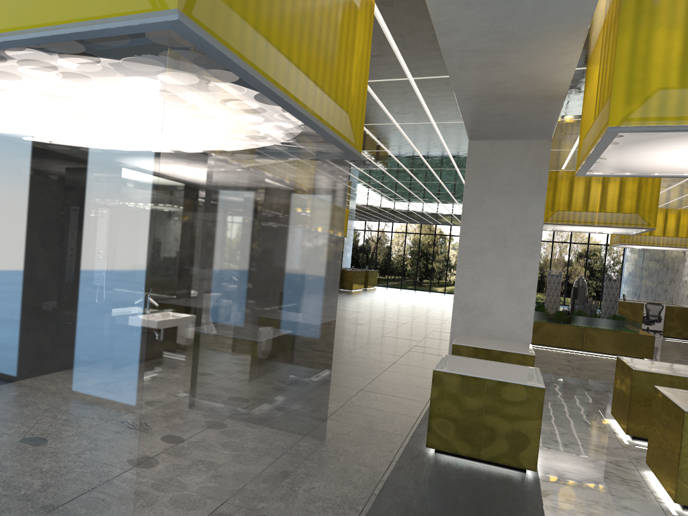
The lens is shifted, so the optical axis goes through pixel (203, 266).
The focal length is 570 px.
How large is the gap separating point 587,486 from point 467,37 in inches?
223

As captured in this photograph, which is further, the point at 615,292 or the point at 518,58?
the point at 615,292

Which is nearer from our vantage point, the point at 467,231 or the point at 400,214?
the point at 467,231

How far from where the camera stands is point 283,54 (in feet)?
16.3

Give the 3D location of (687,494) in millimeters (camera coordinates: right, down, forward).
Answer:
(5335, 2517, 6345)

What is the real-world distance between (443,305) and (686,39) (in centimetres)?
3125

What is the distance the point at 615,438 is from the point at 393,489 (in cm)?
523

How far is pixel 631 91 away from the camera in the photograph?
611cm

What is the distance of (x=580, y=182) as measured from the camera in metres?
18.5

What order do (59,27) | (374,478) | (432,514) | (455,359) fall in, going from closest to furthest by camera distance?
(59,27)
(432,514)
(374,478)
(455,359)

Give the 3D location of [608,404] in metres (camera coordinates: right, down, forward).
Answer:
(8.14, 2.77, 11.57)

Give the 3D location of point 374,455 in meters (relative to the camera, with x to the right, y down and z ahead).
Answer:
(2.20, 2.45, 7.45)

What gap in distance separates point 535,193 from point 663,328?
20.0 metres

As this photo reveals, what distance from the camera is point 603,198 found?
18.2m

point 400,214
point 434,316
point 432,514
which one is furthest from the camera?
point 400,214

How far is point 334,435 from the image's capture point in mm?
8109

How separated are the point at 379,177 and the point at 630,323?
10046 mm

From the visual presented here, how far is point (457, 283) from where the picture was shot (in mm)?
13009

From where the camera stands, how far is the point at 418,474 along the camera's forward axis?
6917mm

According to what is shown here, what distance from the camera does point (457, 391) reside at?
293 inches

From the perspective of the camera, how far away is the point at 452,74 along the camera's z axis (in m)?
8.53

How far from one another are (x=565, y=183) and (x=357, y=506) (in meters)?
17.2

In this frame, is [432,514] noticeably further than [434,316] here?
No
